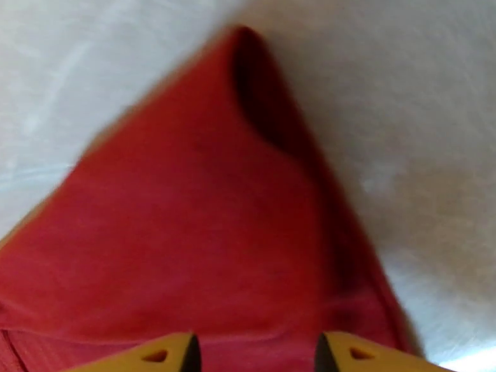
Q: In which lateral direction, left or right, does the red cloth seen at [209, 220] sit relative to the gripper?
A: left
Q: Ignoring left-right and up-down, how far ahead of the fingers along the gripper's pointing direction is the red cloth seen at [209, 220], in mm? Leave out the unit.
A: 47
